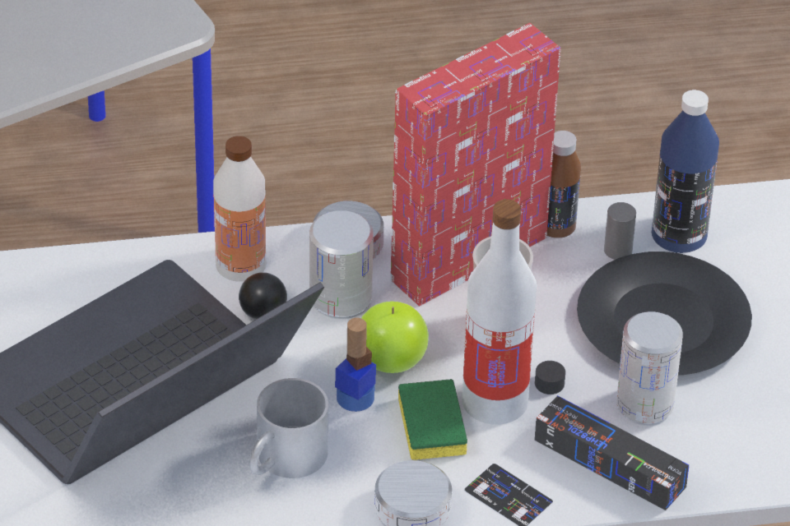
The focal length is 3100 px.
- What's the camera depth reading for the can seen at [412, 495] (metres)?
- The estimated depth of the can seen at [412, 495] from the camera is 3.39m.
- how far apart the spot at [121, 438] and the spot at [735, 134]
(in metres)
- The estimated distance from the spot at [735, 134] to the spot at [121, 438] is 2.00m.
- Give me the range from the camera to the cube seen at [355, 379]. (in metres)
- Measured from the camera, the cube seen at [355, 379] is 3.49m away.
- Would you say the spot at [467, 326] lies more than 1.6m from where the camera is? Reply YES or NO.
- YES
- The spot at [735, 134]: how much farther than the spot at [154, 319] (metres)?
- The spot at [735, 134] sits deeper in the scene than the spot at [154, 319], by 1.56m.
- Taking 2m as the threshold, is the spot at [634, 273] beyond it from the camera? Reply YES or NO.
- YES
- Let me know the depth of the spot at [641, 284]. (in metres)
- In this image, the depth of the spot at [641, 284] is roughly 3.68m.
